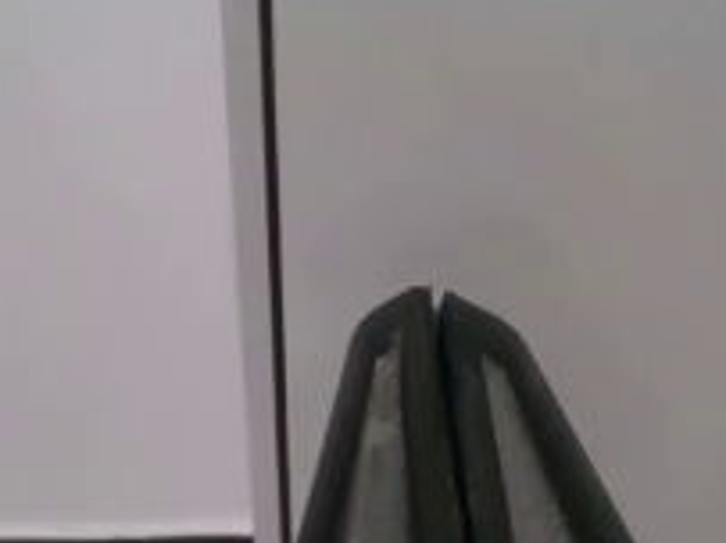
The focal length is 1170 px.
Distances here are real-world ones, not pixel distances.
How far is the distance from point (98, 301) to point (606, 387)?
1.408 feet

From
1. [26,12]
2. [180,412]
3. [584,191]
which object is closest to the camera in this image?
[584,191]

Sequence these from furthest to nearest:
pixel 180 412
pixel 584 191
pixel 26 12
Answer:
pixel 180 412
pixel 26 12
pixel 584 191

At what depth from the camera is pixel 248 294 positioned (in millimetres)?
360

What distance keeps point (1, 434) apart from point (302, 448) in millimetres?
480

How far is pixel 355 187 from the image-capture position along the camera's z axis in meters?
0.355

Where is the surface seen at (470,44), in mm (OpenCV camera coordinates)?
(29, -62, 333)

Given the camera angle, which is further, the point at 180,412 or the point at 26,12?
the point at 180,412

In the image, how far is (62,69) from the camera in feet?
2.187

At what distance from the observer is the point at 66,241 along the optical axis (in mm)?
727

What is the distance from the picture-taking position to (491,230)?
367 millimetres

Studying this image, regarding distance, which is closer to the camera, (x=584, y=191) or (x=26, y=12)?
(x=584, y=191)

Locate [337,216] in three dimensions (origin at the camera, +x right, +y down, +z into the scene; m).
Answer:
(-0.008, -0.016, 0.360)

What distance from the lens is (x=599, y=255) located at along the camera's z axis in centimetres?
37.5

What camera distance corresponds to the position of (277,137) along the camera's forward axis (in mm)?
343

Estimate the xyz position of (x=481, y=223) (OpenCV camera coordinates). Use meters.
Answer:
(0.036, -0.014, 0.365)

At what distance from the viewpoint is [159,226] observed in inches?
28.47

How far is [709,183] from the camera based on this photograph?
1.194ft

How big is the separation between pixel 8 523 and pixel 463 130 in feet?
2.050

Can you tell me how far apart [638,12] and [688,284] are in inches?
3.79

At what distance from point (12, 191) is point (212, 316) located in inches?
5.80

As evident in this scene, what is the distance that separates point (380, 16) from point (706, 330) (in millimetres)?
157

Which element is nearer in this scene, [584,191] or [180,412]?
[584,191]
